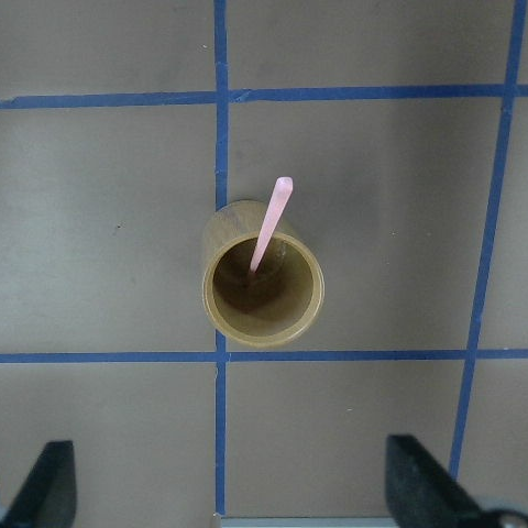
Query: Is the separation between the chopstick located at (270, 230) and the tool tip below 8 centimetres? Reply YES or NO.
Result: NO
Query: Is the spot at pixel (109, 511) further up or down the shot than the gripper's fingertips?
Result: down
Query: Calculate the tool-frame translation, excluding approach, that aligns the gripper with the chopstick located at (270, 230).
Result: 3.5 centimetres to the right and 6.5 centimetres up
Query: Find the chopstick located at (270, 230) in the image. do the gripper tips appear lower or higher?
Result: lower
